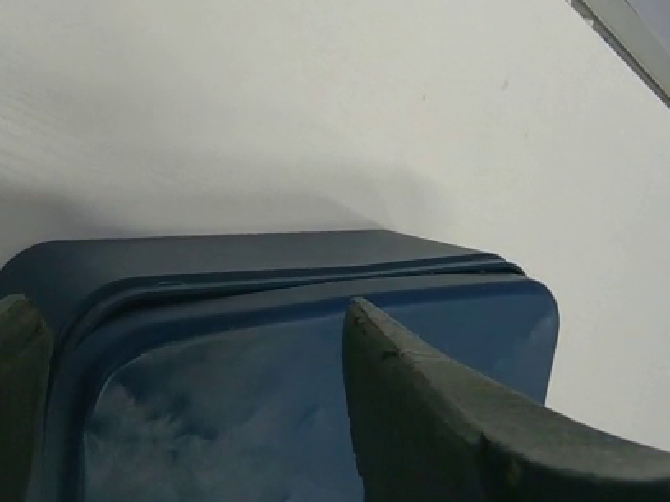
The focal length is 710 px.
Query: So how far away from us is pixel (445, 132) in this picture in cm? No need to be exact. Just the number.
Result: 32
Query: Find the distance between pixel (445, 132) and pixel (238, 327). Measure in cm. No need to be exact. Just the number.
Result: 18
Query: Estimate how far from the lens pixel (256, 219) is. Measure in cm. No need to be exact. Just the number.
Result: 26
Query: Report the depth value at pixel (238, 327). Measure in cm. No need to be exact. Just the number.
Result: 18
